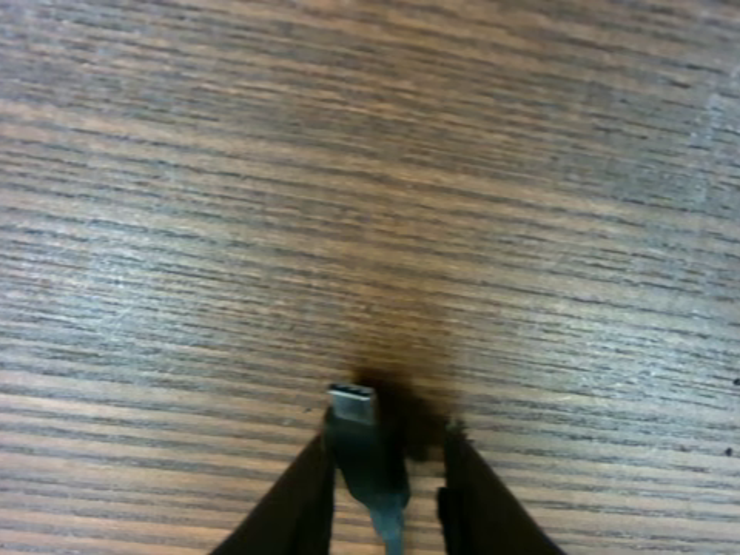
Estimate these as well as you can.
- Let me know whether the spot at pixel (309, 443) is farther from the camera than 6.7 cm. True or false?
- true
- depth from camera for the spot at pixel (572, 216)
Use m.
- roughly 0.07 m
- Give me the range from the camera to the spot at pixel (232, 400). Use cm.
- roughly 9 cm
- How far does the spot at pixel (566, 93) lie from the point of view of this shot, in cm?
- roughly 6 cm
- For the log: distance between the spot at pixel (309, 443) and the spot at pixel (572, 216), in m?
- roughly 0.06 m
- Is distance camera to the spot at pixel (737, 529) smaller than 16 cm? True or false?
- true
